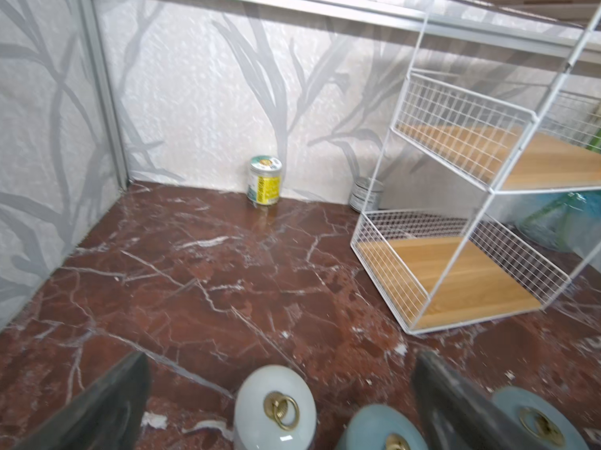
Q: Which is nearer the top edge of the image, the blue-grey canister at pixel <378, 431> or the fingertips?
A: the fingertips
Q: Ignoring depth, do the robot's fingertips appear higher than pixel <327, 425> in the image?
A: yes
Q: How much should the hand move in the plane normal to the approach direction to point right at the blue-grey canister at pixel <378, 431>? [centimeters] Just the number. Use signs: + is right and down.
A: [+8.9, +18.4]
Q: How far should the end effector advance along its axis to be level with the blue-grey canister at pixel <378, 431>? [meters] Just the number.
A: 0.068
